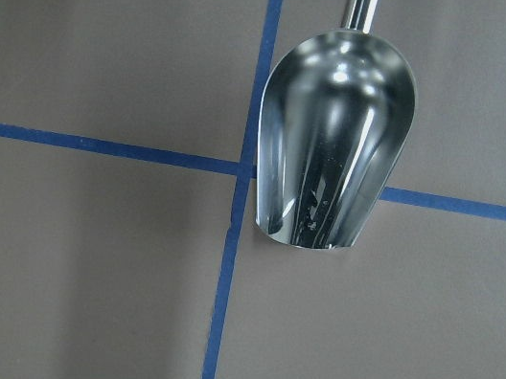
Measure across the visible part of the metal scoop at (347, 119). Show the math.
Real size ≈ 10.3 cm
Endpoints: (259, 108), (409, 128)
Size in pixels = √((409 − 259)² + (128 − 108)²) = 151 px
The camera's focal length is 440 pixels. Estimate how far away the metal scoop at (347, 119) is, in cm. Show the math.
Depth = focal length × real size ÷ size in pixels = 440 × 10.3 ÷ 151 = 30.0 cm
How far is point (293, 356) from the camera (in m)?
0.342
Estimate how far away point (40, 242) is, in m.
0.349
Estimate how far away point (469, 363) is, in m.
0.333
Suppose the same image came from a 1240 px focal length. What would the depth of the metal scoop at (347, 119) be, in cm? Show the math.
Depth = focal length × real size ÷ size in pixels = 1240 × 10.3 ÷ 151 = 84.6 cm
